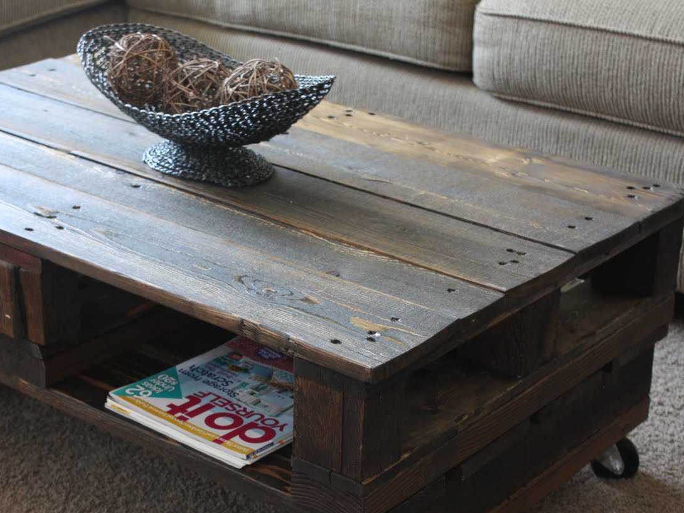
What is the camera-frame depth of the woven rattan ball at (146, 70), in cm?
132.4
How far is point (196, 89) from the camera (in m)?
1.321
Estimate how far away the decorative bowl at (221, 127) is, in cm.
127.5
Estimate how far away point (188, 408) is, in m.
1.183
